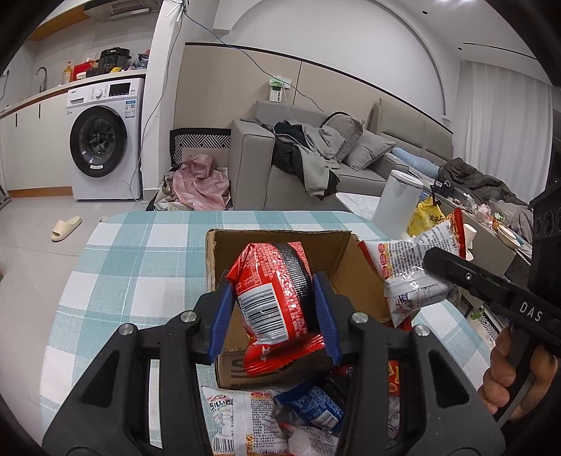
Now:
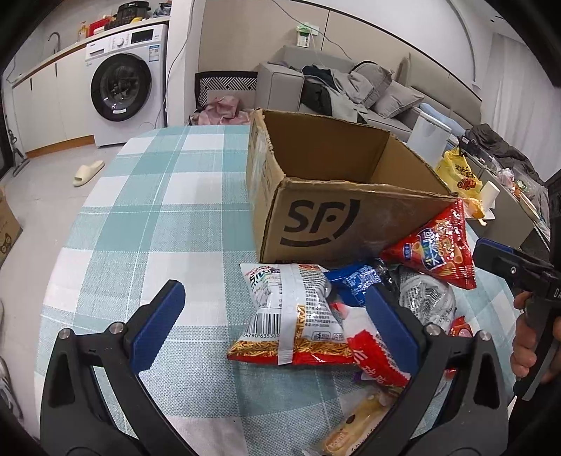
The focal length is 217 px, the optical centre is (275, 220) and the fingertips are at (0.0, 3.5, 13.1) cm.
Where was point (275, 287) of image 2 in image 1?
[228, 421]
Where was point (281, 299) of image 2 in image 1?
[232, 430]
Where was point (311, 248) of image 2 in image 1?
[261, 378]
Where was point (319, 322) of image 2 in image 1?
[265, 444]
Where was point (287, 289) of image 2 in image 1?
[238, 422]
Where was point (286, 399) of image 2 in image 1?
out of view
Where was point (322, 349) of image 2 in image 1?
out of view
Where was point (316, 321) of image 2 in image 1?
[262, 444]
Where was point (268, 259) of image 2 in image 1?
[225, 385]
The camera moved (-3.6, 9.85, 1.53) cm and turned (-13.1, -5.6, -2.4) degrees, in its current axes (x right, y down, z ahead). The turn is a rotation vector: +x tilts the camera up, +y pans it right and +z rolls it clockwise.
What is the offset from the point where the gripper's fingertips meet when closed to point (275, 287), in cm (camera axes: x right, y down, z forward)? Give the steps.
Match in image 1: (228, 421)
Lens distortion: too large to triangulate
Depth by eye ≈ 15.8 cm
Right of the camera ≈ 0.0 cm
Down from the camera ≈ 5.1 cm
From the fingertips = (right, down, depth) − fingertips = (0.0, 5.1, 15.8) − (0.0, 3.5, 13.1) = (0.0, 1.6, 2.7) cm
Between the fingers? no
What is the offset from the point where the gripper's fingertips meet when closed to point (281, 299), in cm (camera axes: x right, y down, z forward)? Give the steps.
Match in image 1: (232, 430)
Lens distortion: too large to triangulate
Depth by eye ≈ 15.0 cm
Right of the camera ≈ 0.4 cm
Down from the camera ≈ 5.8 cm
From the fingertips = (right, down, depth) − fingertips = (0.4, 5.8, 15.0) − (0.0, 3.5, 13.1) = (0.4, 2.3, 1.9) cm
Between the fingers? no
